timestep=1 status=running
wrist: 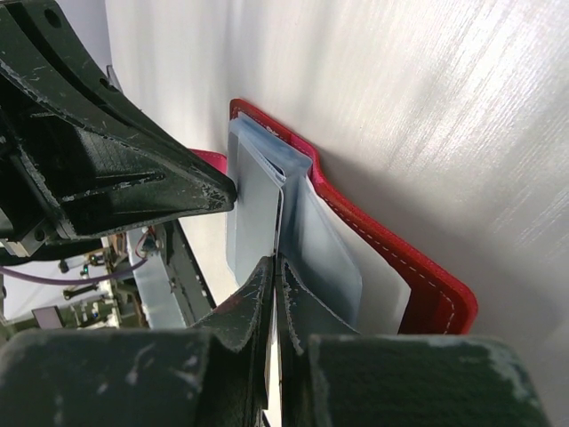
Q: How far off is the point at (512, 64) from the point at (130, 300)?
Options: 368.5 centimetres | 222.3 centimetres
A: 368.5 centimetres
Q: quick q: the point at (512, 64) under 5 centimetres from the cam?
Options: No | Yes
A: No
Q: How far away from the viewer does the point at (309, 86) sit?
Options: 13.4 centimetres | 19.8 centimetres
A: 13.4 centimetres
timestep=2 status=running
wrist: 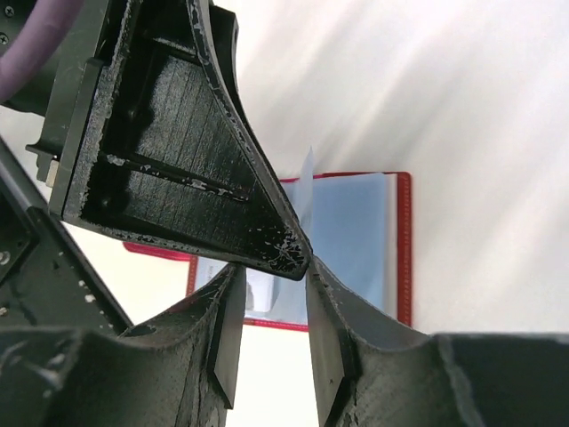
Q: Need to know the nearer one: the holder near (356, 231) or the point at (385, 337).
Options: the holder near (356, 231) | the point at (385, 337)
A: the point at (385, 337)
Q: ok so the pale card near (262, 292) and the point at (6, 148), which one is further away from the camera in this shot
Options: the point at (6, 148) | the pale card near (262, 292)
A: the point at (6, 148)
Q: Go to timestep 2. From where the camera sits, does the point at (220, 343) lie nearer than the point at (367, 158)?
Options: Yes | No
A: Yes
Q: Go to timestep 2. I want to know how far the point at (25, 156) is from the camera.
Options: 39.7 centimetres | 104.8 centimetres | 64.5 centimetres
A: 39.7 centimetres
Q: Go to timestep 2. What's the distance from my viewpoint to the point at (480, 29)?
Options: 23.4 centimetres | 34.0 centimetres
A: 23.4 centimetres
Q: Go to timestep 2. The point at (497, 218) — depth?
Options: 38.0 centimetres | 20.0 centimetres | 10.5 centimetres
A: 20.0 centimetres
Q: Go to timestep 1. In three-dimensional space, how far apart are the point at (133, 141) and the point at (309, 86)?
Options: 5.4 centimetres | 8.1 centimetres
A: 8.1 centimetres
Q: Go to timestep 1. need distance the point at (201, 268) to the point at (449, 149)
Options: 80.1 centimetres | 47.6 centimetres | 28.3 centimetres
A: 28.3 centimetres
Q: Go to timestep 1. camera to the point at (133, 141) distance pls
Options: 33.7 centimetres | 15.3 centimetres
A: 15.3 centimetres
